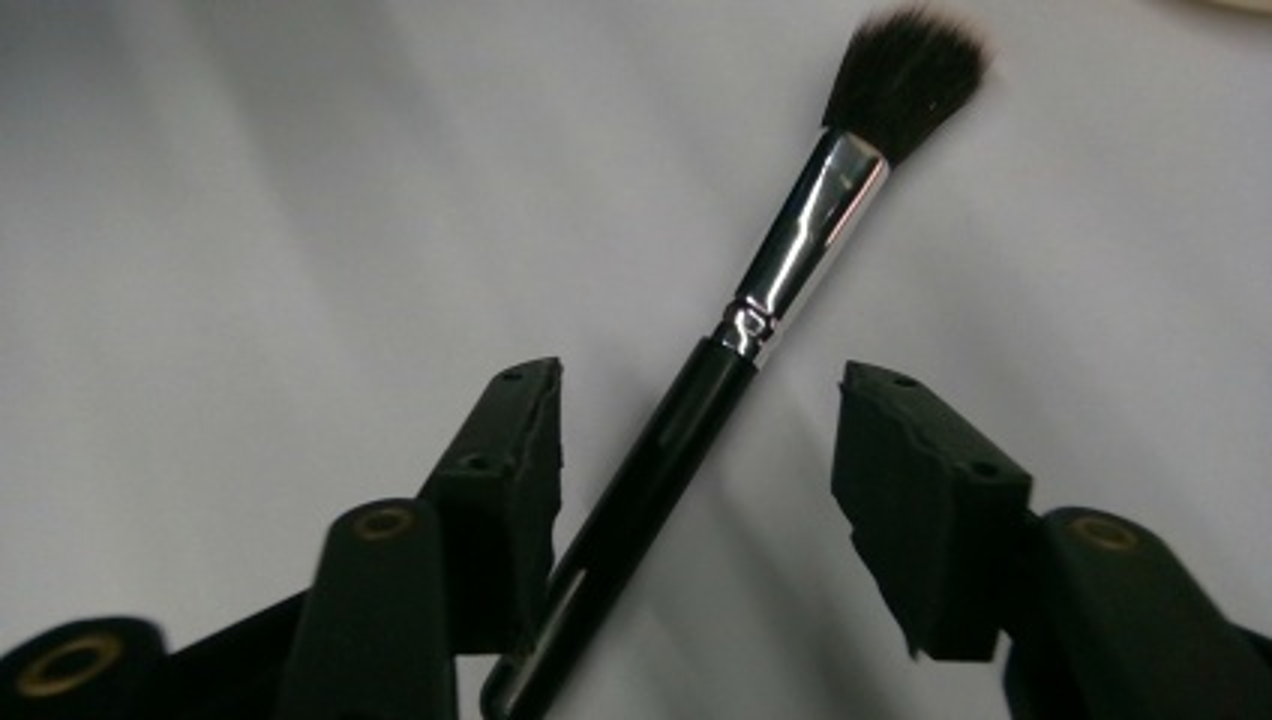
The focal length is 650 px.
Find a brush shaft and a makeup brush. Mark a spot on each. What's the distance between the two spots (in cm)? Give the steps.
Brush shaft: pixel (616, 535), depth ≈ 10.6 cm
Makeup brush: pixel (907, 82), depth ≈ 11.9 cm
Difference across the image ≈ 9.5 cm
Depth difference = 11.9 - 10.6 = 1.3 cm
Total distance = √(difference across the image² + depth difference²) = √(9.5² + 1.3²) = 9.6 cm
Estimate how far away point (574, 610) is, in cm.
9.3
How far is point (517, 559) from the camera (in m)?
0.07
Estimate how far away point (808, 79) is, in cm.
13.3
